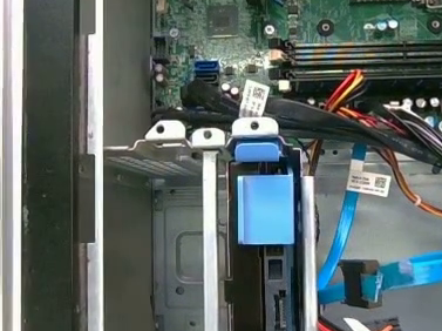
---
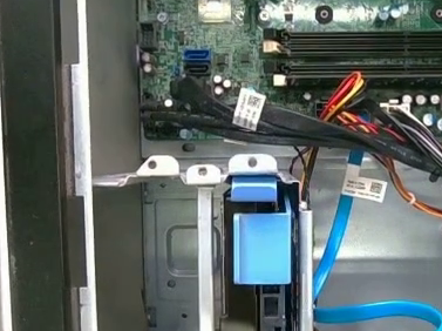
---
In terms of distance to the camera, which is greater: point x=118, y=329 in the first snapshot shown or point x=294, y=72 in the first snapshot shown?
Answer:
point x=294, y=72 in the first snapshot shown
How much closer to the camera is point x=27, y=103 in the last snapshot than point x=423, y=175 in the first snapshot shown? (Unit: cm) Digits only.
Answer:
15.2
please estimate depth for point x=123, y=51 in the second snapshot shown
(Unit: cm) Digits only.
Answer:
27.4
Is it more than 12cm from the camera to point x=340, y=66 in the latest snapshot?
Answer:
yes
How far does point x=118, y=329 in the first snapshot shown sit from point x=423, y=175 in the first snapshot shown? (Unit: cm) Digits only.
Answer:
21.8
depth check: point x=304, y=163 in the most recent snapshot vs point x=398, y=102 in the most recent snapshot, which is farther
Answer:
point x=398, y=102 in the most recent snapshot
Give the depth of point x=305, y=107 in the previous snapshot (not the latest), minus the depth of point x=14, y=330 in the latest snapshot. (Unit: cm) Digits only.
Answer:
8.1
